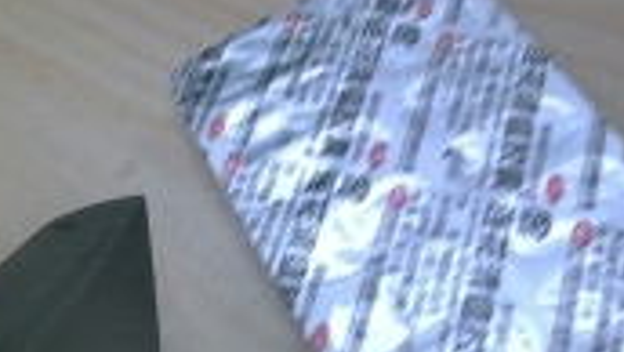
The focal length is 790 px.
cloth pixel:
Can't see any cloth.
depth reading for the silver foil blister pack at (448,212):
12.1cm.
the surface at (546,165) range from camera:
12.2cm.
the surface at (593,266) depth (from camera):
11.3cm.
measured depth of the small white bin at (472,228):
No small white bin visible.
